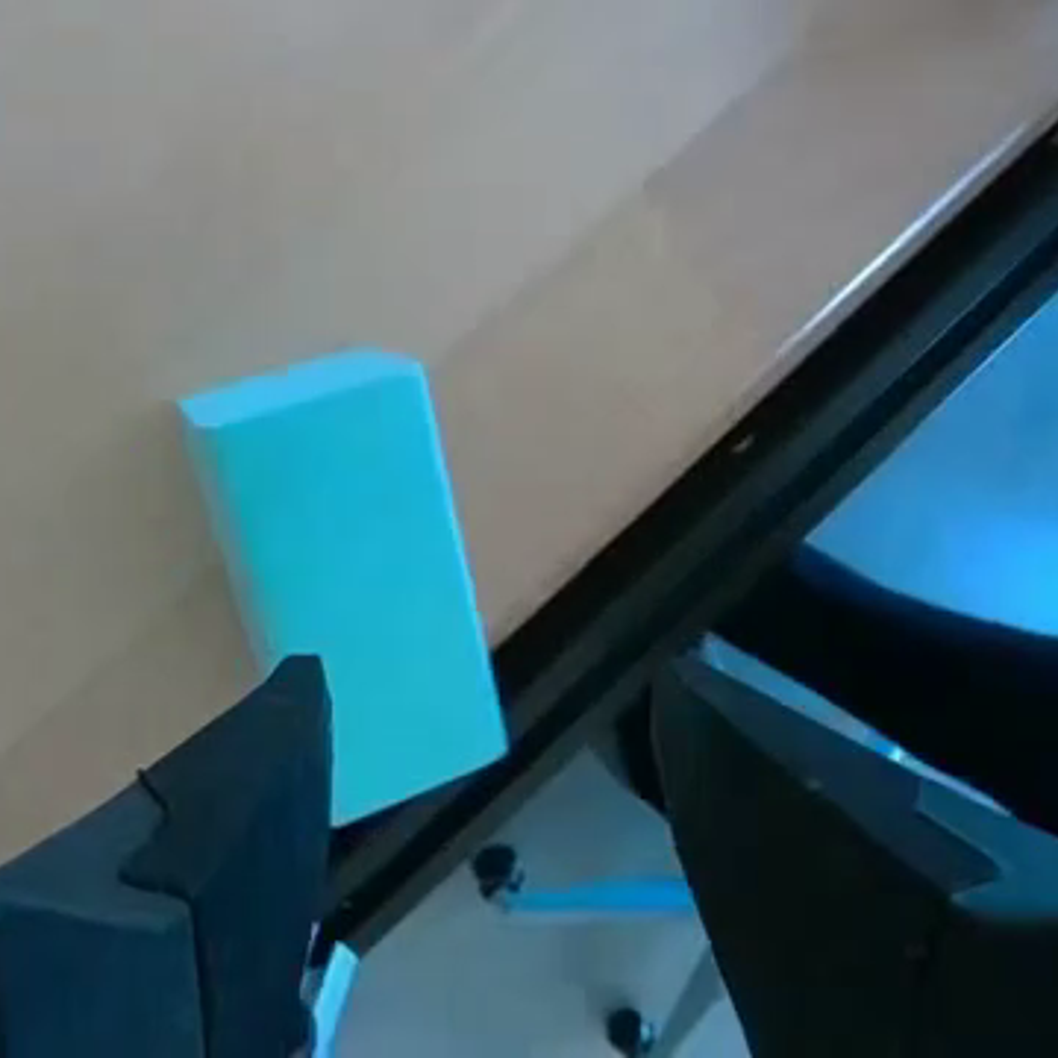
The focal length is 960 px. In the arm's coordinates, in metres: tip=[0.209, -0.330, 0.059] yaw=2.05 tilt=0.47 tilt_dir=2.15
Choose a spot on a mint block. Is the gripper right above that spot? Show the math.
Mint block: at (345, 574)
Spot straight below the gripper: (332, 590)
Gap right in the picture ≈ 0.002 m
Gap up in the picture ≈ 0.002 m
Picture right, in the arm's axes = (cos(yaw), sin(yaw)) = (cos(2.05), sin(2.05)) = (-0.461, 0.887)
Picture up, in the arm's axes = (-sin(yaw), cos(yaw)) = (-0.887, -0.461)
Move = gap right × picture right + gap up × picture up = 0.002 × (-0.461, 0.887) + 0.002 × (-0.887, -0.461) = (-0.003, 0.001) m
Goal = tip + move = (0.209, -0.330) + (-0.003, 0.001) = (0.206, -0.329) m
Length of the move = √((-0.003)² + 0.001²) = 0.003 m
Lined up (within 0.02 m)? 0.003 < 0.02, so yes
